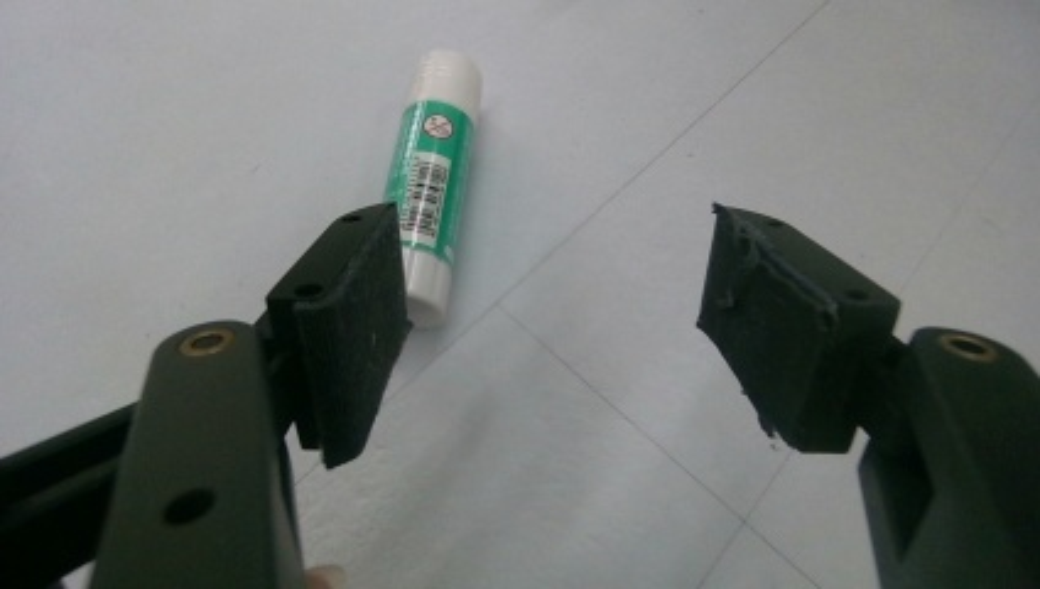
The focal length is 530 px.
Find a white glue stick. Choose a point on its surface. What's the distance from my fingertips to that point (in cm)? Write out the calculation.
Where the fingertips would meet: pixel (543, 271), depth ~ 10.8 cm
White glue stick: pixel (437, 123), depth ~ 16.9 cm
Forward = object depth - fingertip depth = 16.9 - 10.8 = 6.1 cm
Right of the fingertips ~ -3.1 cm
Down from the fingertips ~ -5.0 cm
Total distance = sqrt(forward**2 + right**2 + down**2) = sqrt(6.1**2 + (-3.1)**2 + (-5.0)**2) = 8.5 cm
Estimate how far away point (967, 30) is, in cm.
23.4
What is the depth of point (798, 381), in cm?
8.3
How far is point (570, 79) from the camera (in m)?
0.214
